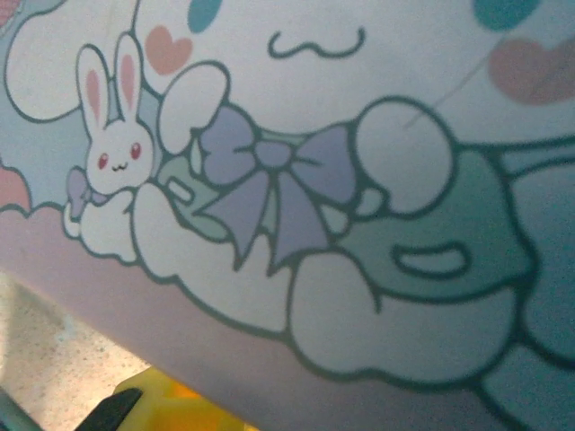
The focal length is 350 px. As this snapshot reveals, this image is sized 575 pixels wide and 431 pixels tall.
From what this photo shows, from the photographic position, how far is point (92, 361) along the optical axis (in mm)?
249

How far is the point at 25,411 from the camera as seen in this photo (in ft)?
1.047

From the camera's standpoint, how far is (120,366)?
0.232 metres

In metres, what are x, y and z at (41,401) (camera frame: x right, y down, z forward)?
(-0.212, 0.157, 0.299)

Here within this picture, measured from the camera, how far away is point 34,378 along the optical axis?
300 millimetres

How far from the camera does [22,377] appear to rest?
12.31 inches

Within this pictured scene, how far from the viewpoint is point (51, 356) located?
0.280 meters

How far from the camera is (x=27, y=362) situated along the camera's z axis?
0.995 feet

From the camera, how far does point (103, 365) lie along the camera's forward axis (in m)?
0.243

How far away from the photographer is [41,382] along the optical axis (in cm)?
29.4
